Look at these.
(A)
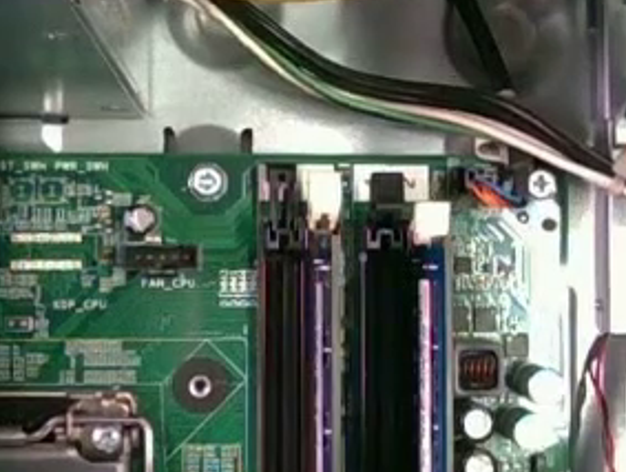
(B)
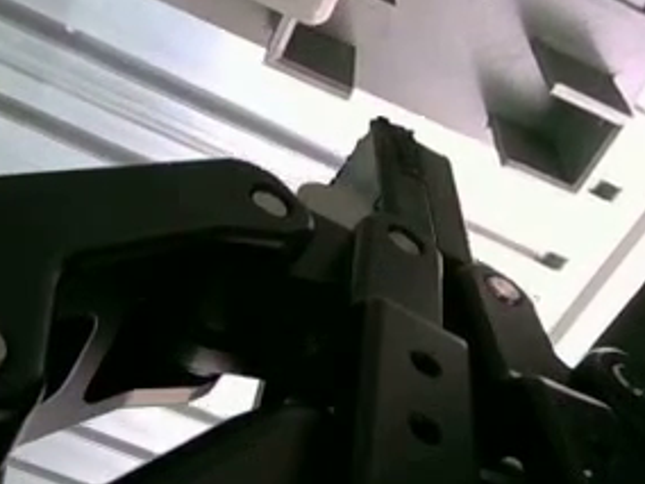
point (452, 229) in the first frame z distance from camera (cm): 19.4
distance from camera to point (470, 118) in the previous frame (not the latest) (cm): 18.9
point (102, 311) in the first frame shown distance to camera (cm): 18.6
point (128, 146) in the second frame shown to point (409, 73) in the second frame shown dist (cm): 12.1
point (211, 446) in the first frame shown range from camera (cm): 18.7
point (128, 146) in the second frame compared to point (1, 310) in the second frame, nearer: point (1, 310) in the second frame
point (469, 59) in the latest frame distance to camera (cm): 34.2
